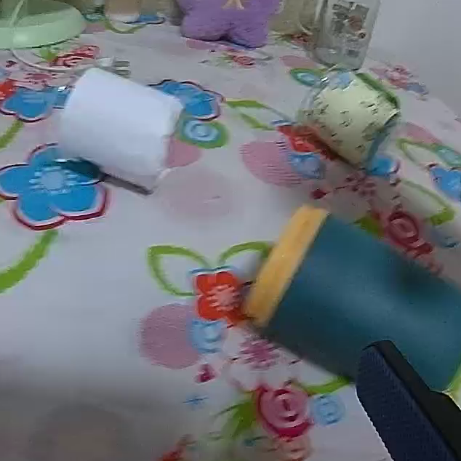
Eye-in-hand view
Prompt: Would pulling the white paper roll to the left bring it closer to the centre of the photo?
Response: no

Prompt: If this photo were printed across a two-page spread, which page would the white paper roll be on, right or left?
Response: left

